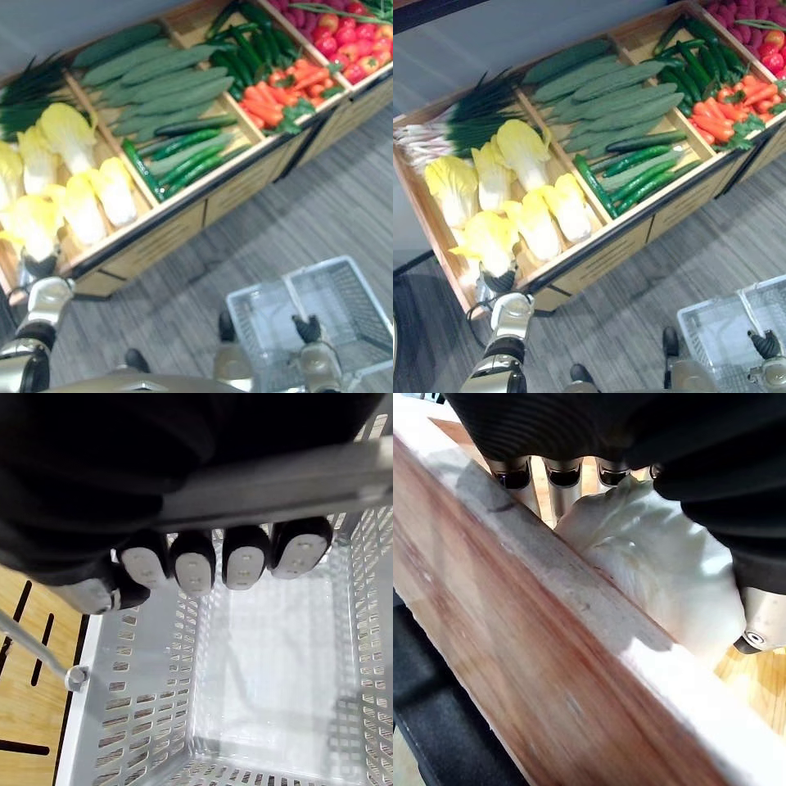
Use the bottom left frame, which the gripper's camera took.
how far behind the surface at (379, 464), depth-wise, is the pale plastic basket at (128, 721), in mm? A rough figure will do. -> 169 millimetres
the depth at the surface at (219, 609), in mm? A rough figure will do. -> 354 millimetres
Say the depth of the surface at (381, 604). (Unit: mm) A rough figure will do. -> 235 millimetres
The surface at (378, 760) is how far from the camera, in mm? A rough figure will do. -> 228 millimetres
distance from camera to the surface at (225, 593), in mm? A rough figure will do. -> 357 millimetres
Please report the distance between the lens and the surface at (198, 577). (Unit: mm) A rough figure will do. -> 88 millimetres
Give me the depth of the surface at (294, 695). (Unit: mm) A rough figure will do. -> 300 millimetres
